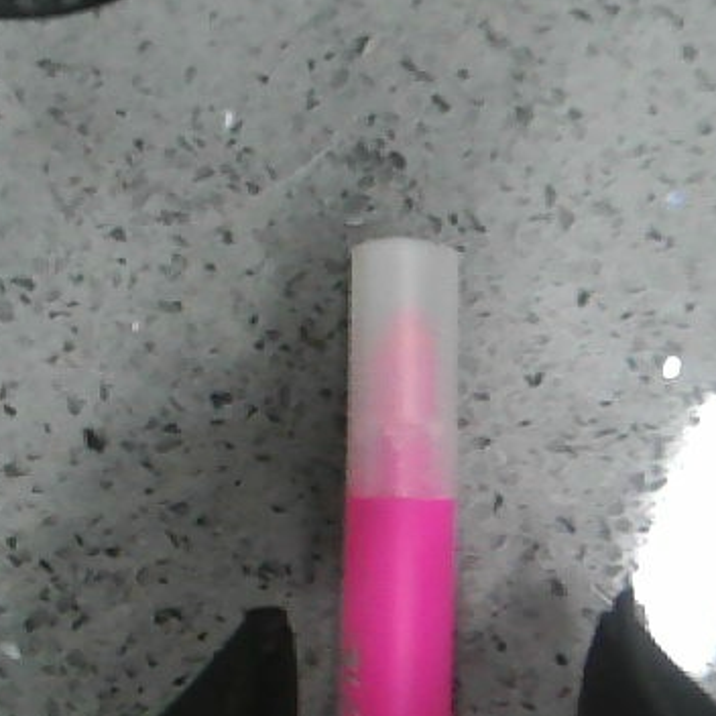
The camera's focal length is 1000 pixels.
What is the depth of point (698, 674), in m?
0.143
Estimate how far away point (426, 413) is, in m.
0.135
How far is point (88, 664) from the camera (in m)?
0.144
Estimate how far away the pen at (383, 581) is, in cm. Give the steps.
Real span: about 1.5 cm
Edge pixels: (345, 581), (455, 583)
Apparent span = sqrt((455 - 345)^2 + (583 - 581)^2) = 110 px
Depth = focal length * real span / apparent span = 1000 * 1.5 / 110 = 13.6 cm
